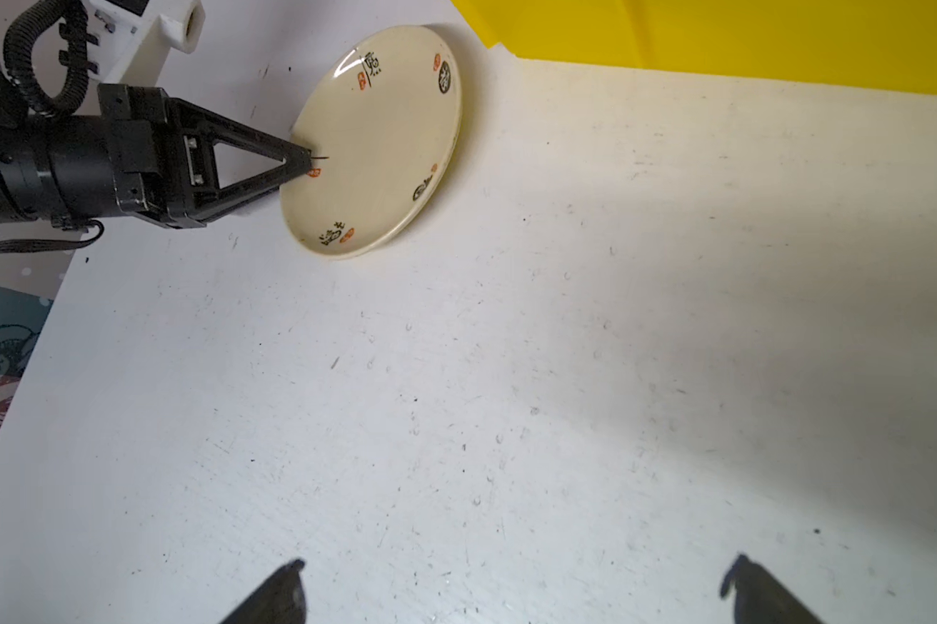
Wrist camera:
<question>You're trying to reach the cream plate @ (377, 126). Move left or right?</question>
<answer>From what I can see, left.</answer>
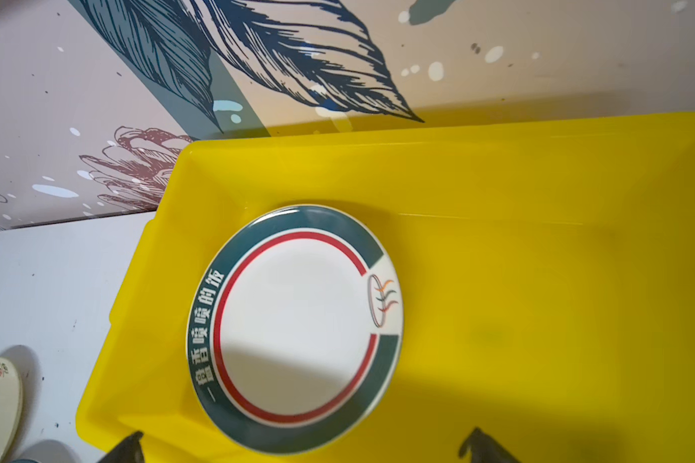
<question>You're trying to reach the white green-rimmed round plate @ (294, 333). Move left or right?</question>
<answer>From what I can see, left.</answer>
